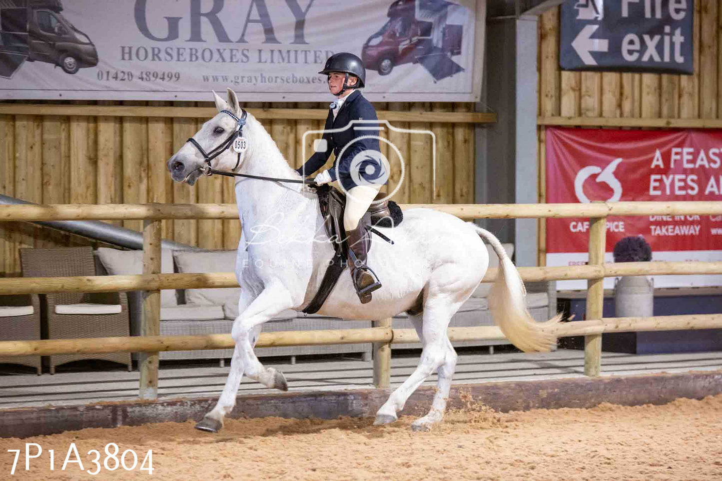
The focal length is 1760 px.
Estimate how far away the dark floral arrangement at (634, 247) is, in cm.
1648.4
